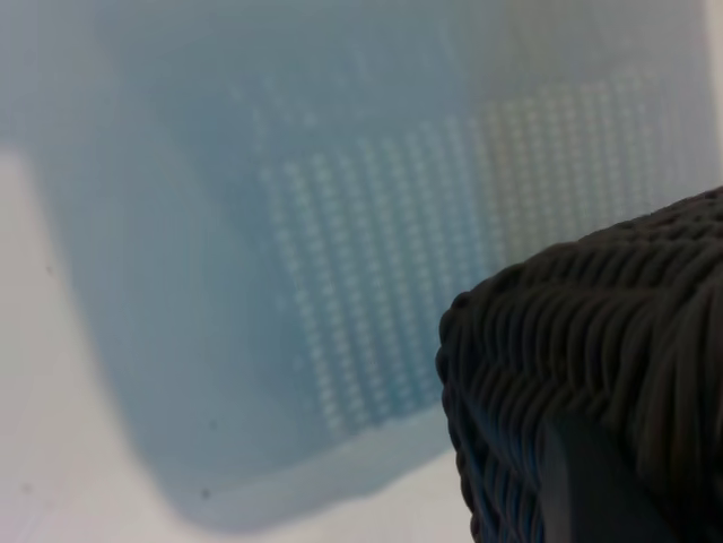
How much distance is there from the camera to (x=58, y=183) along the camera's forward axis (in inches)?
7.91

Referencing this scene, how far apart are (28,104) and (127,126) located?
30 millimetres

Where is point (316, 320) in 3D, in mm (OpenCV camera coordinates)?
(-23, 28, 259)

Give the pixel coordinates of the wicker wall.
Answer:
(588, 341)

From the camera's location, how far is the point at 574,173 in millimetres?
333

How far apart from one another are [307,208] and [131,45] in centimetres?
9.0

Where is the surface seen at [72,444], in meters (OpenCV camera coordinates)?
(-0.105, 0.067, 0.210)

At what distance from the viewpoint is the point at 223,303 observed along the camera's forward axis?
23.5 centimetres

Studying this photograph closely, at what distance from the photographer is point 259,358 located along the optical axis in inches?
9.67

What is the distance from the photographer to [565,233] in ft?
1.090

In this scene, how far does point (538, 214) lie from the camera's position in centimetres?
32.1

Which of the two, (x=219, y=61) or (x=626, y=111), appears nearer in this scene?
(x=219, y=61)

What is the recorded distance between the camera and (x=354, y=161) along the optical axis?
26.2 centimetres

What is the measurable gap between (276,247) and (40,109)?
97mm

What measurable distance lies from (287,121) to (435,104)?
7.8cm

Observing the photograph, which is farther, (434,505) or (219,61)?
(434,505)

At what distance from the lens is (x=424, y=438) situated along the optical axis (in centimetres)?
29.5
